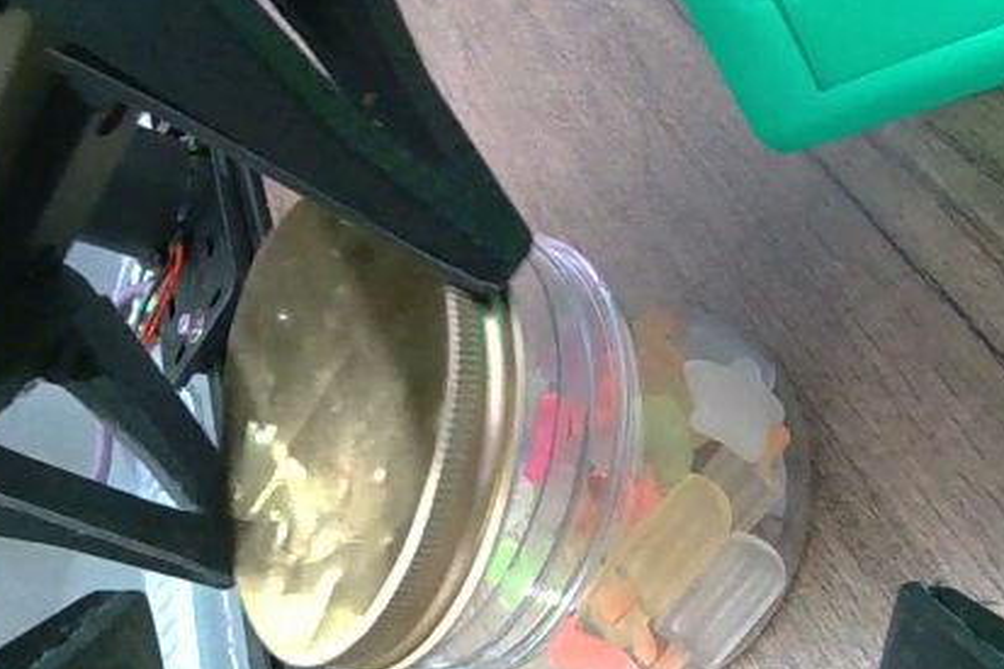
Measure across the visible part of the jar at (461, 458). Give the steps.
True size ≈ 11.1 cm
Endpoints: (228, 423), (807, 510)
Apparent size = √((807 - 228)² + (510 - 423)²) = 585 px
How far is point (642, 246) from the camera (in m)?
0.232
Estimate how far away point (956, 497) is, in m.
0.158
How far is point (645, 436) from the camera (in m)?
0.150
